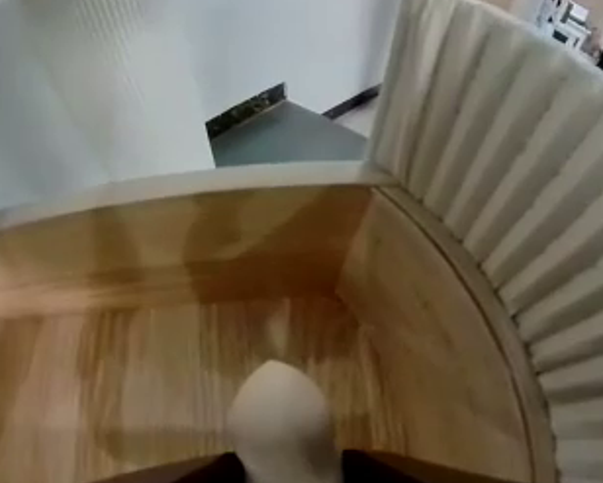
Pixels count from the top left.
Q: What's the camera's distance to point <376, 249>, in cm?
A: Roughly 14.2 centimetres.
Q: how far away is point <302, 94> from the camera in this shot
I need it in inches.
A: Roughly 54.8 inches.
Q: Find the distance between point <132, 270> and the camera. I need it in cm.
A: Roughly 15.5 centimetres.
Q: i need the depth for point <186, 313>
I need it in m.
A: Roughly 0.179 metres.
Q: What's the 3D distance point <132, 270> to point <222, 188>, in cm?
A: Roughly 8.0 centimetres.
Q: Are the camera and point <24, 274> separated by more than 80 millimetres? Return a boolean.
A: True
